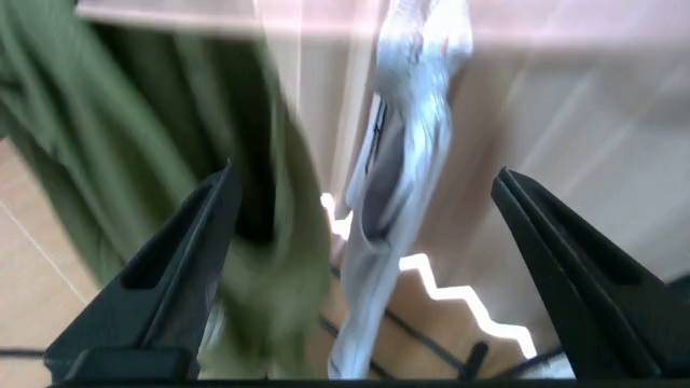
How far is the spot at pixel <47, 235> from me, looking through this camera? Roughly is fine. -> The camera is 124 centimetres from the spot at pixel <47, 235>.
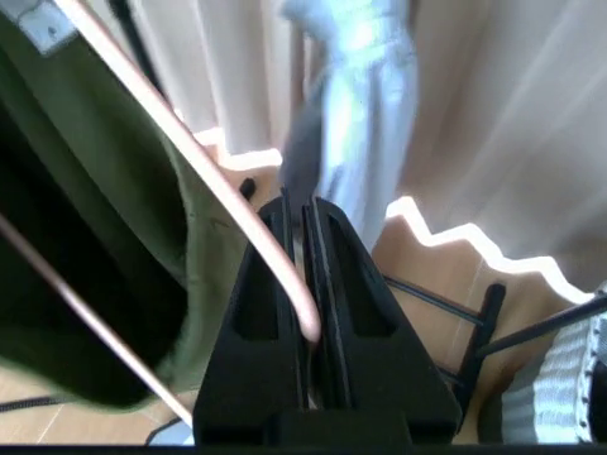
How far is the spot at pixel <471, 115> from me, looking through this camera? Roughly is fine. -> The camera is 80 centimetres from the spot at pixel <471, 115>.
